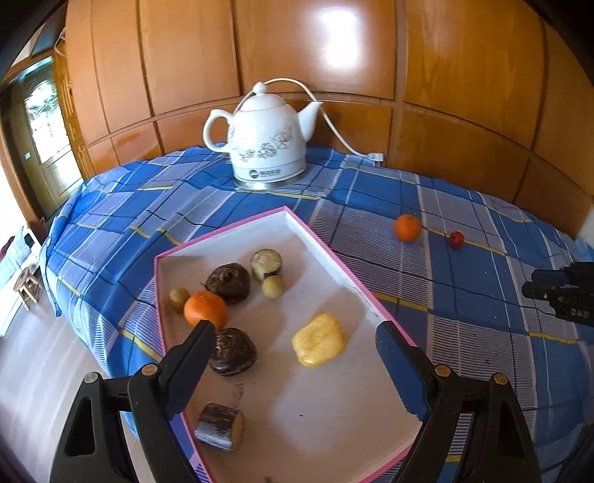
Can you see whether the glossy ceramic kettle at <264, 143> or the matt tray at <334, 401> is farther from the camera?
The glossy ceramic kettle.
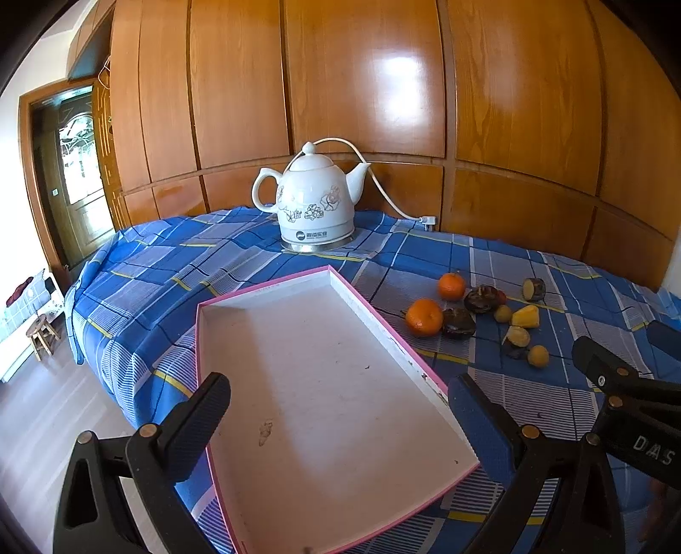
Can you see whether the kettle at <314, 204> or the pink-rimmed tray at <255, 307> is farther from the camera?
The kettle.
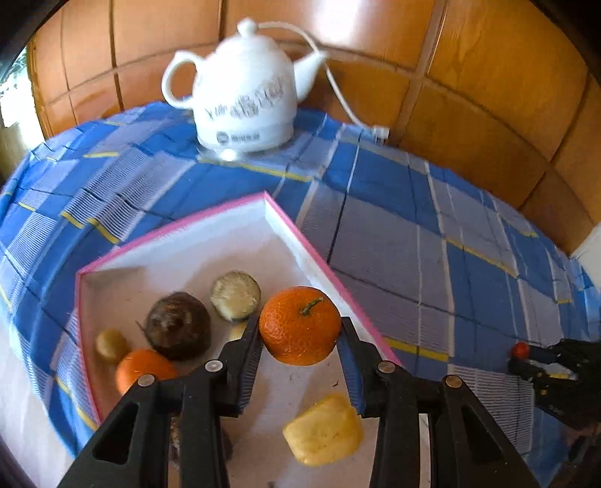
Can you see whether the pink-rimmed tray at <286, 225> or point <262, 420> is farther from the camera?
The pink-rimmed tray at <286, 225>.
